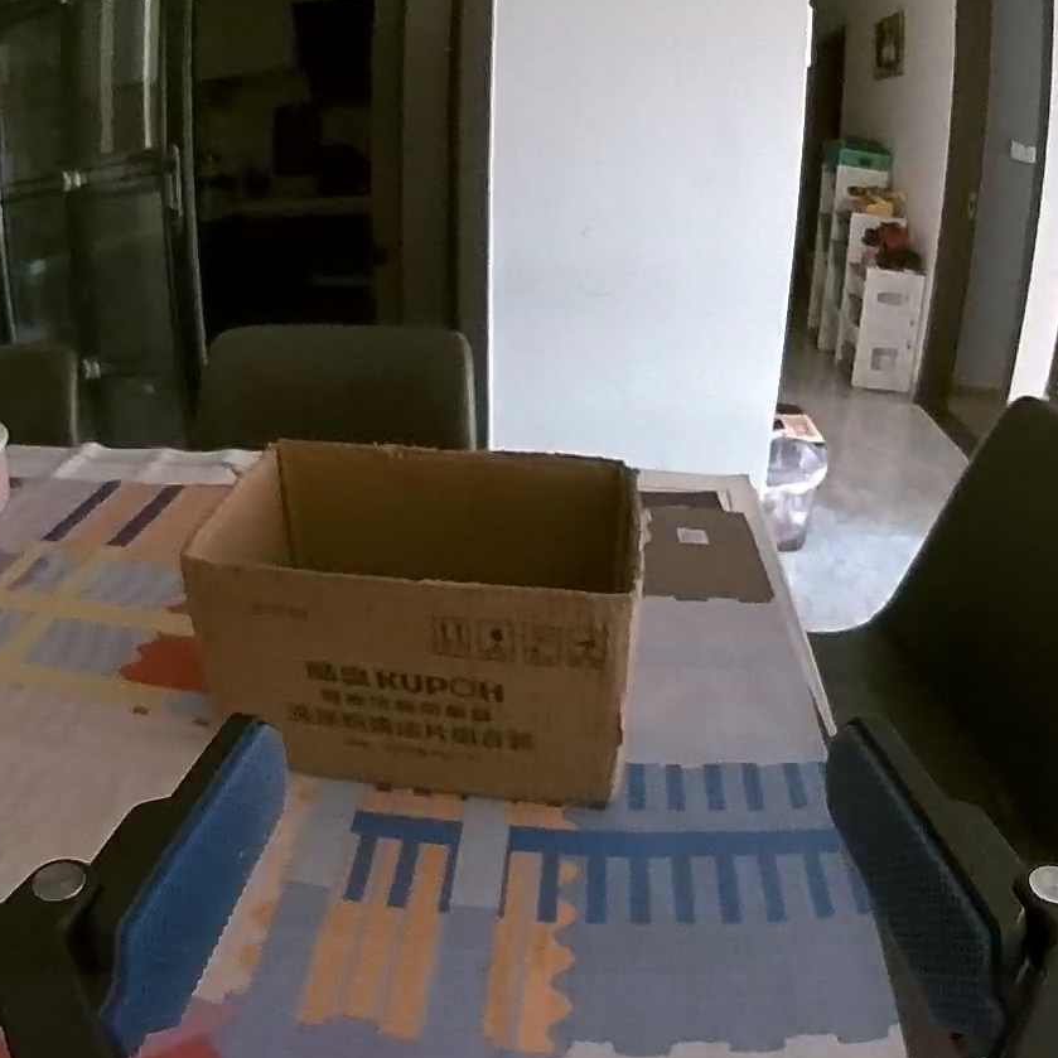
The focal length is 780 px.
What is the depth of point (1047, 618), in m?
0.65
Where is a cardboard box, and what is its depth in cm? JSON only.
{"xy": [429, 621], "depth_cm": 35.6}
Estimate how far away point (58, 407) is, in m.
0.90
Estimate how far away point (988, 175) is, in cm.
287.9
